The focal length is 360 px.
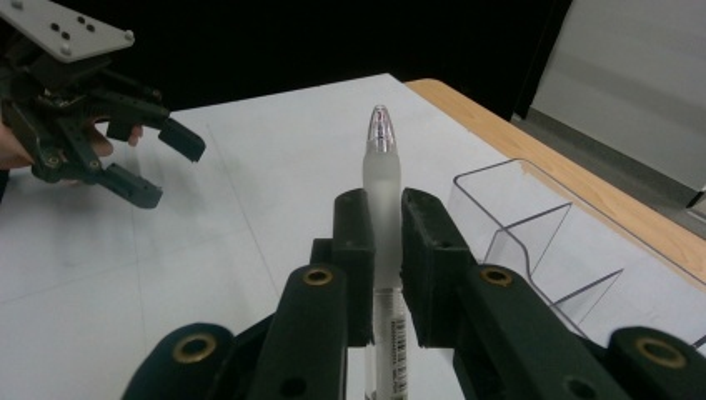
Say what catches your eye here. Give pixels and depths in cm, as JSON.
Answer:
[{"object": "slim pen", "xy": [380, 159], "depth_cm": 9.8}]

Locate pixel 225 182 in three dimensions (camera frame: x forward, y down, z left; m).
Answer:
(0.366, -0.018, 0.128)

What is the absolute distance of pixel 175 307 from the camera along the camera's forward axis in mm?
258

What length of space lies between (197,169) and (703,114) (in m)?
1.598

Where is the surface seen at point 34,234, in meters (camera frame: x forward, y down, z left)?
(0.305, 0.029, 0.270)

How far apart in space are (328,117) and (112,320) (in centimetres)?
32.4

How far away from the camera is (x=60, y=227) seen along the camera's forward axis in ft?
1.023

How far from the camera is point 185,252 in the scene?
0.976 ft

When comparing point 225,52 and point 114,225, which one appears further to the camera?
point 225,52

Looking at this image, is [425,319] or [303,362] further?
[425,319]

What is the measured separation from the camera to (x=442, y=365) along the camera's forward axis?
0.231 meters

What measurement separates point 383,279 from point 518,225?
0.128 meters

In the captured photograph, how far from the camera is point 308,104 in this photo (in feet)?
1.625

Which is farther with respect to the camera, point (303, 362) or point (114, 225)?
point (114, 225)

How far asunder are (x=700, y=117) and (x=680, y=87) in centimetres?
12.0

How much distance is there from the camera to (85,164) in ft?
0.820

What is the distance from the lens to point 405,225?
9.4 centimetres

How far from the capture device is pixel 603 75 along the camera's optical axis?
1429 millimetres
